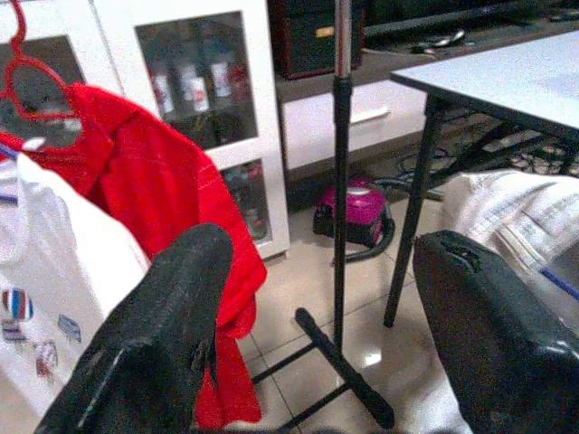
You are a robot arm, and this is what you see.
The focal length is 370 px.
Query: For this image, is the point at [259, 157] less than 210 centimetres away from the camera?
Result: Yes.
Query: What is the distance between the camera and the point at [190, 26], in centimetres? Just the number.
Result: 80.6
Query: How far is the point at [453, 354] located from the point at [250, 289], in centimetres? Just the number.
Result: 35.2
